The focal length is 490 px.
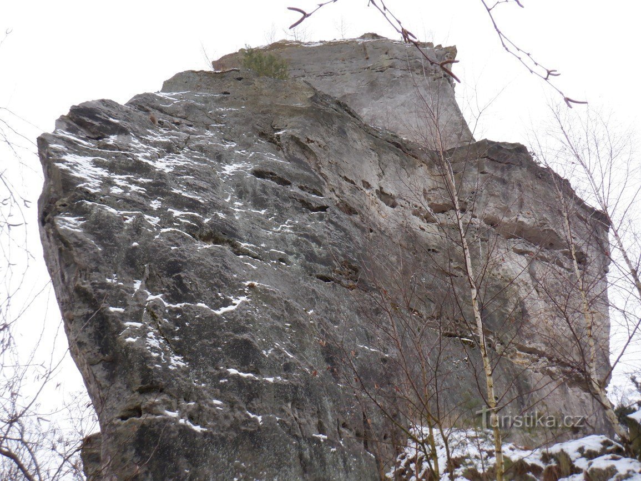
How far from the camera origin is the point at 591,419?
9086mm

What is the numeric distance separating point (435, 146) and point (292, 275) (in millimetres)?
3160

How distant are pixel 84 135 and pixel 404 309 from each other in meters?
6.32

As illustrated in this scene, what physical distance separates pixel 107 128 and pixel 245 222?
9.99ft

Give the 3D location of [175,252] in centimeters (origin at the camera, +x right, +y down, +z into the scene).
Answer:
(-209, 17, 706)

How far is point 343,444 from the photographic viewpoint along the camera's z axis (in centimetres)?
614

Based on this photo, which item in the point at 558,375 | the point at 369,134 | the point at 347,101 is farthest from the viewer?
the point at 347,101

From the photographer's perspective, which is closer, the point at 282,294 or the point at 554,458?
the point at 554,458

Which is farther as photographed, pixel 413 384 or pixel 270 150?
pixel 270 150

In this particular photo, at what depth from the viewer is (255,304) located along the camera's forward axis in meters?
6.98

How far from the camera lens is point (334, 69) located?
18.1 metres

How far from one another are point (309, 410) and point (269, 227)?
3.44 m

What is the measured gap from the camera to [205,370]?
5914 mm

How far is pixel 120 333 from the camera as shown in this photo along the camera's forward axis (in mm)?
5824

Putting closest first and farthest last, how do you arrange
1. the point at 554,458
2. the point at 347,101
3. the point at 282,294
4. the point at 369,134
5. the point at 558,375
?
the point at 554,458
the point at 282,294
the point at 558,375
the point at 369,134
the point at 347,101

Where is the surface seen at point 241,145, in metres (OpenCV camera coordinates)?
(-1.65, -1.99, 10.33)

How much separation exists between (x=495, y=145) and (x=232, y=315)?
907 centimetres

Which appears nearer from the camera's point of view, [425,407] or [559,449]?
[425,407]

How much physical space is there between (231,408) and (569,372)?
13.6 feet

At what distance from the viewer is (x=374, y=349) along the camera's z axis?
25.2 ft

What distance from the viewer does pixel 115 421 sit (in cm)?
525

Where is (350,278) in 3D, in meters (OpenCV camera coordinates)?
(0.53, 0.67, 8.62)

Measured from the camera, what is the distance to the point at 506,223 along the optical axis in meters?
11.8
